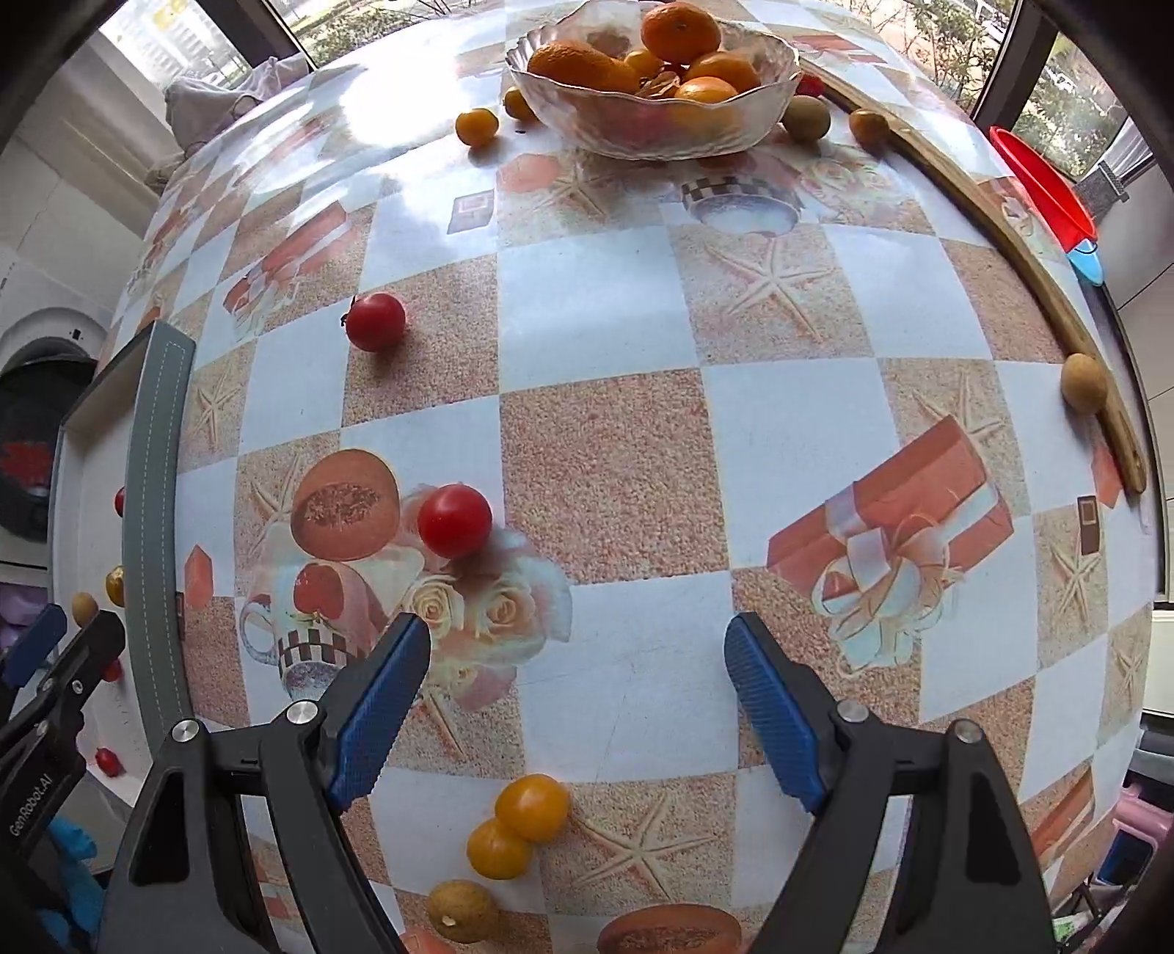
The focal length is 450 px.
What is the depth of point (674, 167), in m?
0.151
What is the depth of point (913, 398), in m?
0.122
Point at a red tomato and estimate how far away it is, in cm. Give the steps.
Position in the image: (455, 519)
Endpoints: (417, 532), (491, 510)
Apparent span = √((491 − 417)² + (532 − 510)²) = 77 px
Actual span ≈ 2.2 cm
Distance from the camera = focal length × actual span ÷ apparent span = 450 × 2.2 ÷ 77 = 12.9 cm
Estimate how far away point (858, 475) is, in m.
0.122
